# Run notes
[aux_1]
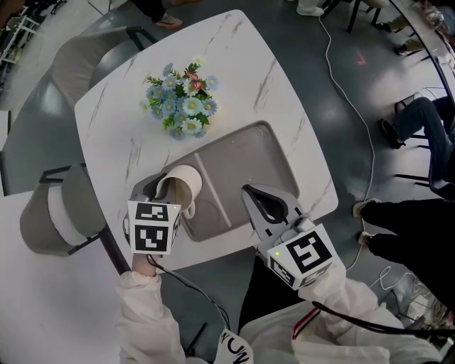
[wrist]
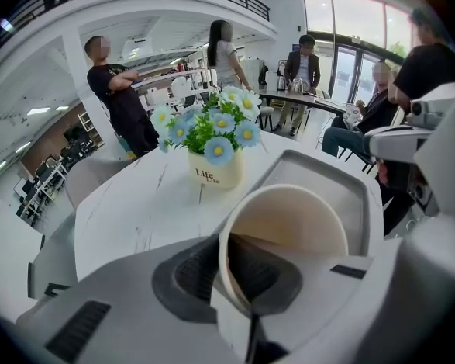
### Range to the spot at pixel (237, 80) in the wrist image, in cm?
100.9 cm.

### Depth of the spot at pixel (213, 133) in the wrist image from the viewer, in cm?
14.3 cm.

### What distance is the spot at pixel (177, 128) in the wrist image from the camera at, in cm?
14.4 cm.

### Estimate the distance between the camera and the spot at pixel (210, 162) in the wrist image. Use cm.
14.4 cm.

